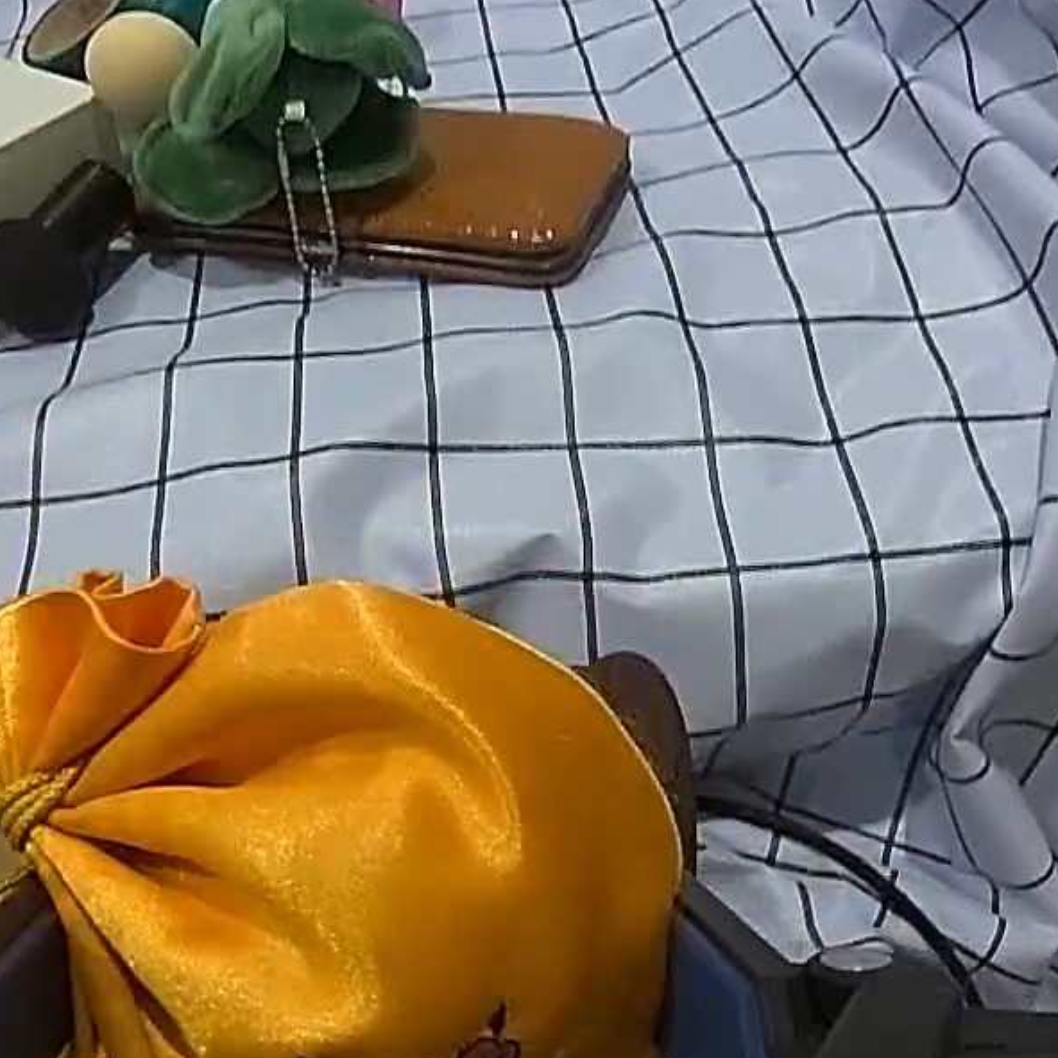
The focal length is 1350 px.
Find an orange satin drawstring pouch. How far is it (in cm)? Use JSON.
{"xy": [335, 895], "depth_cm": 11.1}
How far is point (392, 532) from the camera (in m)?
0.323
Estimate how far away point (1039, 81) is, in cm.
37.1
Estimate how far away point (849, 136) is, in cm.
39.8
